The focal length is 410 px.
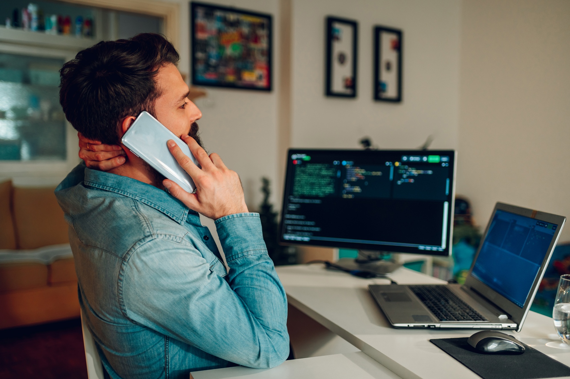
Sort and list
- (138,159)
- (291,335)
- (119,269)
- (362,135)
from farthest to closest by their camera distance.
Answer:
(362,135) > (291,335) > (138,159) > (119,269)

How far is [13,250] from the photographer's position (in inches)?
111

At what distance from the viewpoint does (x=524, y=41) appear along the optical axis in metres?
3.12

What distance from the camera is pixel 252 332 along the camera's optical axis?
29.1 inches

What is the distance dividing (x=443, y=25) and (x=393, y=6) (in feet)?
1.83

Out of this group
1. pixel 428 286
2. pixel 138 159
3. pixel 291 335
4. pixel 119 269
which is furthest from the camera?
pixel 291 335

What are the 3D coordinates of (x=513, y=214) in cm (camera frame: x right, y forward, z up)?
(59, 105, -6)

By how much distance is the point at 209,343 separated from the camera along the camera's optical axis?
2.33 ft

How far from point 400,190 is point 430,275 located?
205 cm

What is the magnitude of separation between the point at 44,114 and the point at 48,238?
3.23 ft

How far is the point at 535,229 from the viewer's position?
94cm

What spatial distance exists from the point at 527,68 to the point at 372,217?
2493 mm

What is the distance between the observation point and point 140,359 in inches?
30.6

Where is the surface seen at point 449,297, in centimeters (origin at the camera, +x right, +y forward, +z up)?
(45, 112, -30)

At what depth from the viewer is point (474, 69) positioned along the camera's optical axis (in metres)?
3.61

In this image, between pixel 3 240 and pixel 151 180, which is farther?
pixel 3 240

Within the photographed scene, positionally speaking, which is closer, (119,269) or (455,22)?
(119,269)

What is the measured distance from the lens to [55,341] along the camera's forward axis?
256 cm

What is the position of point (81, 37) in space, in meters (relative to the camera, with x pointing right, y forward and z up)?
(-1.68, 3.36, 1.25)

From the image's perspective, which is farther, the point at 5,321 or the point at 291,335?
the point at 5,321

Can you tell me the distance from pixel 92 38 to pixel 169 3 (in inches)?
38.5

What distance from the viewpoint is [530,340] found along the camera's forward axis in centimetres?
89

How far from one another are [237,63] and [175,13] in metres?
0.55
